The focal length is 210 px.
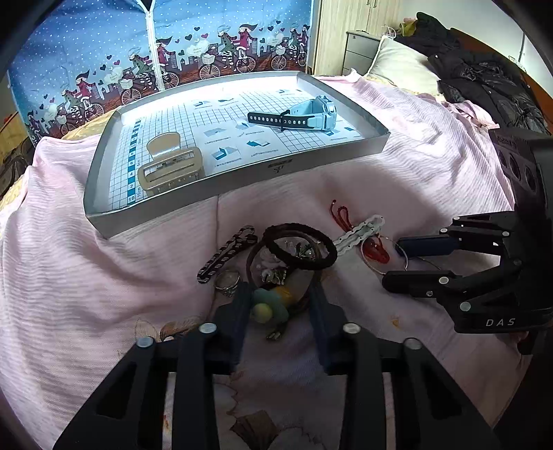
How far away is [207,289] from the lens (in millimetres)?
140

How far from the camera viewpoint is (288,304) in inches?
4.43

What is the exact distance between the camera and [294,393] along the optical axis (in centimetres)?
8.1

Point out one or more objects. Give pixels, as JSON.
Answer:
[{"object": "blue curtain", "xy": [104, 62]}, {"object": "grey drawer chest", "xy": [359, 48]}, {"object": "pink blanket", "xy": [86, 277]}, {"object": "white pillow", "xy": [401, 66]}]

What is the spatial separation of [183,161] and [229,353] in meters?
0.159

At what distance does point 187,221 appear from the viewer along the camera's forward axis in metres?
0.167

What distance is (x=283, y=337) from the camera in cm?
10.3

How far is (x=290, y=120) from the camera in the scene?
229 millimetres

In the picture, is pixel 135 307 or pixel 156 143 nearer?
pixel 135 307

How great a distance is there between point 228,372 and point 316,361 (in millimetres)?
50

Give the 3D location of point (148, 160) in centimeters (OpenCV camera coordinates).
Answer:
(-15.0, -8.5, 20.3)

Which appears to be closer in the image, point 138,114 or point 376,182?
point 376,182

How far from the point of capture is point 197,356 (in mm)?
61

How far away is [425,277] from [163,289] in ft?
0.596

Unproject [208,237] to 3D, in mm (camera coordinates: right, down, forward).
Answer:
(-55, 3, 162)

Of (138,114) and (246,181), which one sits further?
(138,114)

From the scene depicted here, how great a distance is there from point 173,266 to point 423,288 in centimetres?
17.8

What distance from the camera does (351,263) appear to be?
14.4cm
